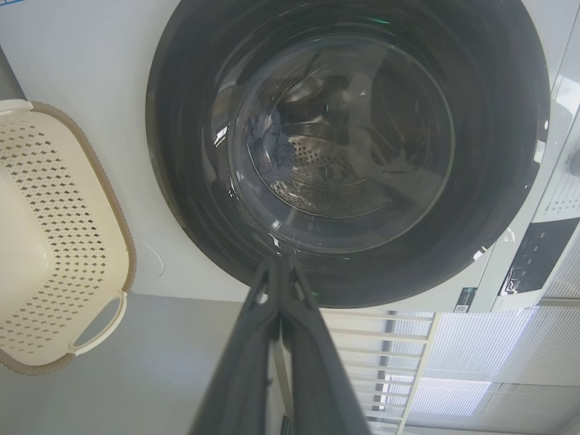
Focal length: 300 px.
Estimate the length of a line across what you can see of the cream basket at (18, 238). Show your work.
True span ≈ 28.3 cm
Edges: (18, 100), (18, 372)
Apparent span = 372 - 100 = 272 px
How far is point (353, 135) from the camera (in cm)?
40.7
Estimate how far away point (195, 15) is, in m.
0.285
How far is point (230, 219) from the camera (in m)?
0.419
